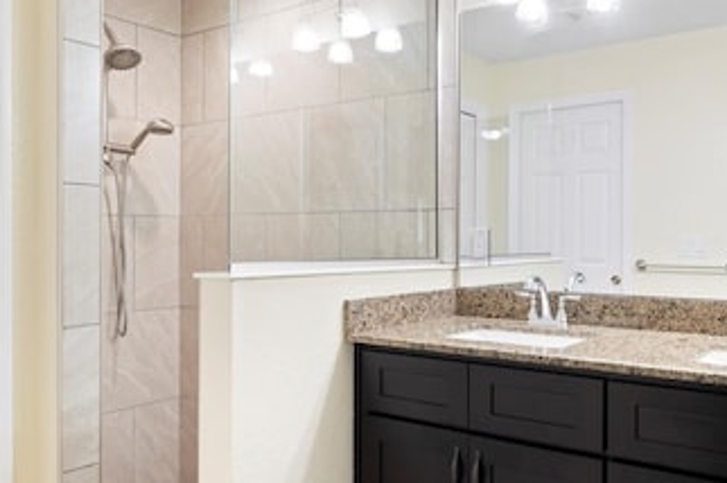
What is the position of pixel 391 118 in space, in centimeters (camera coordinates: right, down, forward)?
(12, -46, 261)

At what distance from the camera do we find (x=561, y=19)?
229 centimetres

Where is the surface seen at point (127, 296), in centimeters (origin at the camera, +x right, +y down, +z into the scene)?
(-104, 26, 337)

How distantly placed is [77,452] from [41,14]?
1.42 meters

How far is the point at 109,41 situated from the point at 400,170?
58.2 inches

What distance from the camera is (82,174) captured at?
2.46m

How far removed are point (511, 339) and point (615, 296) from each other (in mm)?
446

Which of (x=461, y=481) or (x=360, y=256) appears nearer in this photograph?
(x=461, y=481)

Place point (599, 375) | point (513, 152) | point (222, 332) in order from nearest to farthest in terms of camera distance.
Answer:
point (599, 375) → point (222, 332) → point (513, 152)

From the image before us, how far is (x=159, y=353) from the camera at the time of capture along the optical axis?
348cm

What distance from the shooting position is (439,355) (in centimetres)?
187

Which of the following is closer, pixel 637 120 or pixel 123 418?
pixel 637 120

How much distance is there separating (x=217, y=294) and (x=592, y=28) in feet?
4.74

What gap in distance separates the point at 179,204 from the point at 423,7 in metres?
1.63

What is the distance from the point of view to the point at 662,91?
205 cm

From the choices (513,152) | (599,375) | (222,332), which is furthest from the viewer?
(513,152)

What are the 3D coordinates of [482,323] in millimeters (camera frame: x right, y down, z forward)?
(410, 281, 2307)

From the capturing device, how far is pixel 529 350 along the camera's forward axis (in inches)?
67.7

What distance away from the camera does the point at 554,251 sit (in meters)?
2.31

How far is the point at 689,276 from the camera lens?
1993 mm

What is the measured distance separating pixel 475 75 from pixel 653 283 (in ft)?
3.20

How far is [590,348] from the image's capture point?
68.7 inches

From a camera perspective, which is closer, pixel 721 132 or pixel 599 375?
pixel 599 375
